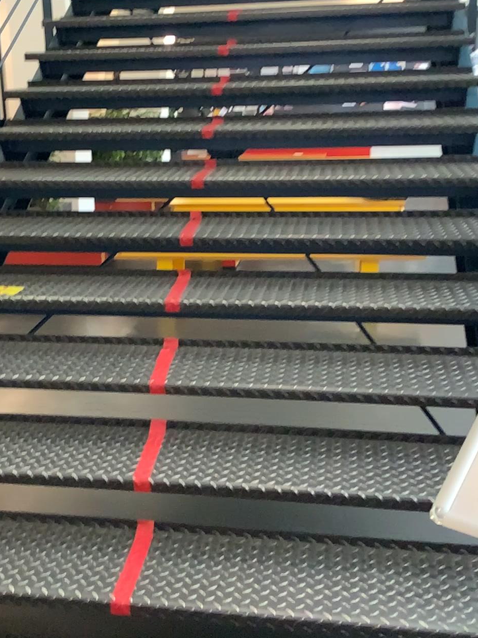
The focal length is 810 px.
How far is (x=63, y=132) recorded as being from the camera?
11.3 feet

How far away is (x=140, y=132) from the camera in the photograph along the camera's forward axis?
342cm

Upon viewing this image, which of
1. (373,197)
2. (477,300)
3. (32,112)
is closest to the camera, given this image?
(477,300)

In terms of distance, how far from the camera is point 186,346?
8.69 feet

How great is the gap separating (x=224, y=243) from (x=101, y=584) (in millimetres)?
1334

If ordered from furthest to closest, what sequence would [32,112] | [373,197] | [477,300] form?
1. [32,112]
2. [373,197]
3. [477,300]

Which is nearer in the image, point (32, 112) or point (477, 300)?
point (477, 300)

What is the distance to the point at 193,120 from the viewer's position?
3486 mm

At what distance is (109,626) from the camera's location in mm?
2234

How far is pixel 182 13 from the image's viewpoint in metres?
4.25

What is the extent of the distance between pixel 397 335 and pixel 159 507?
3.05 ft

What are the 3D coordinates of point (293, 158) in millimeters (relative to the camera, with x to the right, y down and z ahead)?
(213, -628, 3179)

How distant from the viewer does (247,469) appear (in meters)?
2.29

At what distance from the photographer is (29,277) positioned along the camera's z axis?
3.01 meters

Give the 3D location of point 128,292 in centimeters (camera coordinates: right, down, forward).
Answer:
(-39, -9, 288)

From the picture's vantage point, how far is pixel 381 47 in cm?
392

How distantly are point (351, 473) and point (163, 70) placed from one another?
7.84 feet

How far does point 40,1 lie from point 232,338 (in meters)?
2.51

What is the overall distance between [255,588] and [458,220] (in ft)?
5.00

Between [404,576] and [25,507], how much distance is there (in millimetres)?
1072

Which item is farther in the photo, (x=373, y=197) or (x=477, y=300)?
(x=373, y=197)

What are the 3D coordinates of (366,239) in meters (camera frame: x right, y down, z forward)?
(0.45, -0.28, 2.88)
